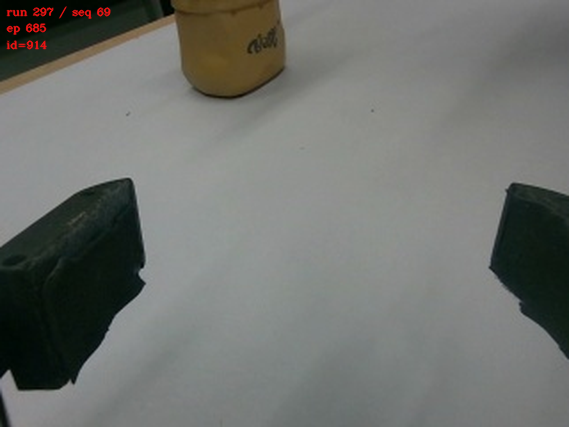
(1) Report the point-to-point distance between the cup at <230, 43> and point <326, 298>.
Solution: My estimate is 19.3 cm.
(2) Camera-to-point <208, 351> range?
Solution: About 14.7 cm.
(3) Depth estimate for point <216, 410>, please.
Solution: Somewhere near 13.0 cm.
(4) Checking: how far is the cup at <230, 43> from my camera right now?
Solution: The camera is 26.5 cm from the cup at <230, 43>.
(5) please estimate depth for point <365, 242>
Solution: 17.7 cm, roughly.
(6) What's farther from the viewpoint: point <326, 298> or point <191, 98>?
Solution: I think point <191, 98>.
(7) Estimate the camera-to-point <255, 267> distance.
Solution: About 17.4 cm from the camera.
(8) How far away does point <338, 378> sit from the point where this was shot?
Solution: I'd say 13.4 cm.
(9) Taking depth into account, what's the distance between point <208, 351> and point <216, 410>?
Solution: Roughly 2.2 cm.
